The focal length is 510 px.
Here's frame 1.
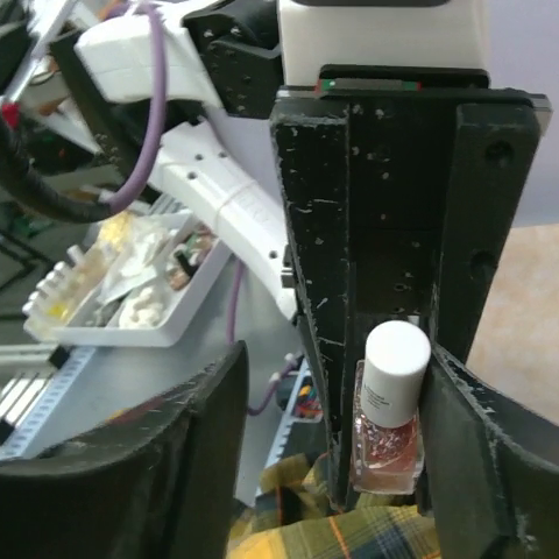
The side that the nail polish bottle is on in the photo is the right.
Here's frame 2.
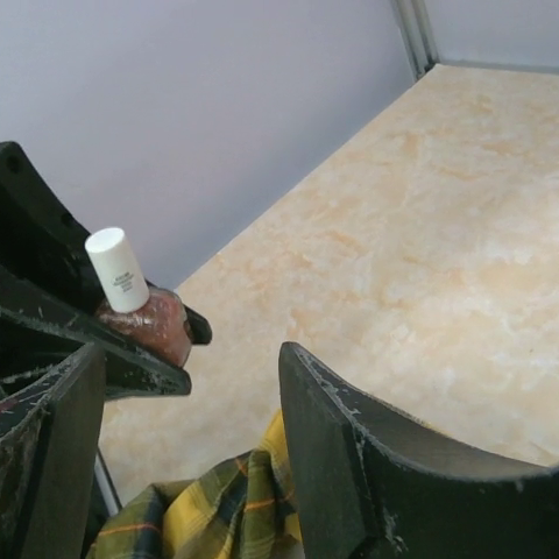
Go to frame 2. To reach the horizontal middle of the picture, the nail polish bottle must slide right.
